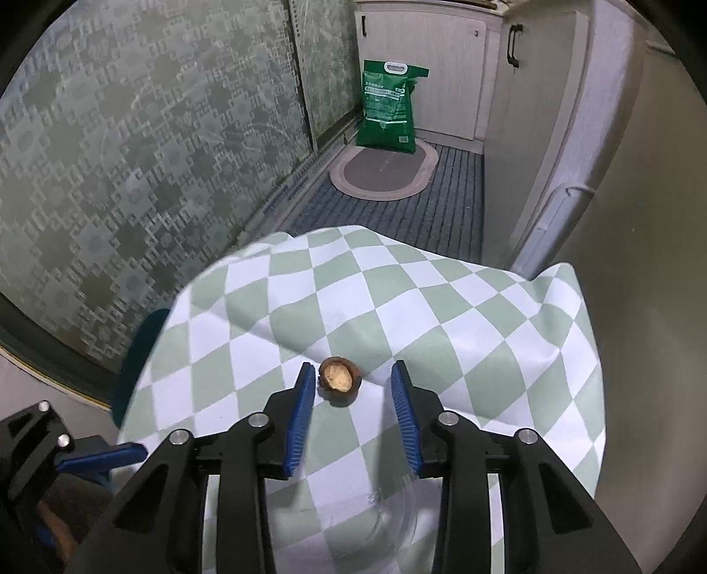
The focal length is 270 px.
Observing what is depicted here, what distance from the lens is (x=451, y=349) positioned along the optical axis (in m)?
0.125

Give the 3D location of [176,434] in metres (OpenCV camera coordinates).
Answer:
(-0.055, 0.042, 0.063)

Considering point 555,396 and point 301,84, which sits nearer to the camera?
point 555,396

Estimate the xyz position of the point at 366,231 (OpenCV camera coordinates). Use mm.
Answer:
(12, -57, 225)

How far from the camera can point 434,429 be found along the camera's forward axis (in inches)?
2.94

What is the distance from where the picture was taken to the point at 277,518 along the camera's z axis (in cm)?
9.7

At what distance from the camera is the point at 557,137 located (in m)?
0.230

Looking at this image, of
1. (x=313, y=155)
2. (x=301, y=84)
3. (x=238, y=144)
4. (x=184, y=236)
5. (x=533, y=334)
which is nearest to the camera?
(x=533, y=334)

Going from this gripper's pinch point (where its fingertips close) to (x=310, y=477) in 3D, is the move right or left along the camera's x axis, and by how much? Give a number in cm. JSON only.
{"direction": "left", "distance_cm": 2.1}

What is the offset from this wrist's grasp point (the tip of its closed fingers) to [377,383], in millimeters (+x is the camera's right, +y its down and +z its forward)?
(11, 5, 0)

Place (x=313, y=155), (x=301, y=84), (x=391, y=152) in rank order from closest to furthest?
(x=301, y=84) < (x=313, y=155) < (x=391, y=152)

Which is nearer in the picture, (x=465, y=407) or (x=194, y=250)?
(x=465, y=407)

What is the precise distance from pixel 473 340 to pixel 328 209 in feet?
2.703

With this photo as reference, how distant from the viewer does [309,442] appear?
0.118 meters

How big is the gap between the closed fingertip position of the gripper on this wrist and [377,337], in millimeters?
21

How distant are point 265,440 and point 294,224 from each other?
844mm

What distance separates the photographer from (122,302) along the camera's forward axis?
1.211 feet

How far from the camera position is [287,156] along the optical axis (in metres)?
0.740

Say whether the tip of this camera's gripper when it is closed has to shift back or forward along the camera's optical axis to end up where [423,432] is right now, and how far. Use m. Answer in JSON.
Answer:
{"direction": "back", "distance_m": 0.055}

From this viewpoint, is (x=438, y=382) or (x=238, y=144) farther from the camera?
(x=238, y=144)

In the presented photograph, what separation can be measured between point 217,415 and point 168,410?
3.6 centimetres

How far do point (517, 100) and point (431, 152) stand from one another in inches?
26.28

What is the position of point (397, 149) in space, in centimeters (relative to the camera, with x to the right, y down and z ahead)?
(19.8, -65.2, 105.2)

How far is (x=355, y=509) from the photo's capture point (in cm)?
9.9

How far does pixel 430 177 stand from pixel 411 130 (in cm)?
26.1

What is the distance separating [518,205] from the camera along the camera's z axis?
1.242ft

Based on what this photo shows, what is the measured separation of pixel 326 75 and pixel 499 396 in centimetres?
113.9
